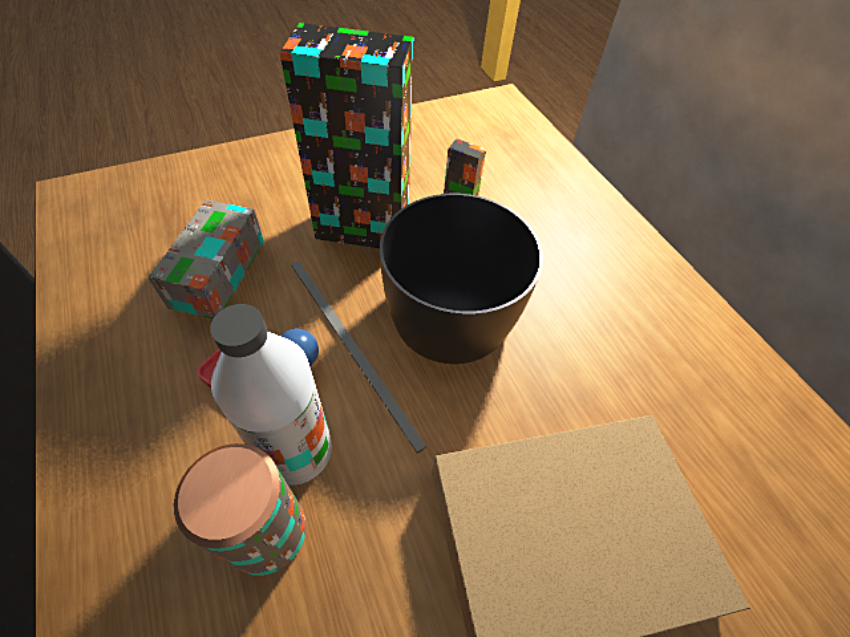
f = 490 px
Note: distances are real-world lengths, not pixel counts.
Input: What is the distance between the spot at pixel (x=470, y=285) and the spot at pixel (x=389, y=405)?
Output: 17.5 cm
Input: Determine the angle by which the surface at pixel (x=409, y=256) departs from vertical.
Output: 8 deg
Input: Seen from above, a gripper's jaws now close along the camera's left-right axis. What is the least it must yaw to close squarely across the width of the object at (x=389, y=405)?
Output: 38 deg
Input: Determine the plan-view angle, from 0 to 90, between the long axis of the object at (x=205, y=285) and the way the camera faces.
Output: 9 deg
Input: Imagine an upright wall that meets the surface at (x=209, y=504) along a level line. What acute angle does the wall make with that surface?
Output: 90 deg
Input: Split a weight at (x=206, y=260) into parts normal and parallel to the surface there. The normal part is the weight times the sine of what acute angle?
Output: 90 deg
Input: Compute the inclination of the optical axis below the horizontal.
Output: 55 deg
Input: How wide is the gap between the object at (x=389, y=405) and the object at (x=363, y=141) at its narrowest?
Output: 4.2 cm
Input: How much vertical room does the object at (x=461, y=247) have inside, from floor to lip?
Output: 10.0 cm
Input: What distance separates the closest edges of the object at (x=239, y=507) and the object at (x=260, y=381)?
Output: 0.8 cm
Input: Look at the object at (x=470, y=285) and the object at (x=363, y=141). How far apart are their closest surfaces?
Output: 3.3 cm
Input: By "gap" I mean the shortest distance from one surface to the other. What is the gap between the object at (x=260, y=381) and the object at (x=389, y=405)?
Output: 5.9 cm
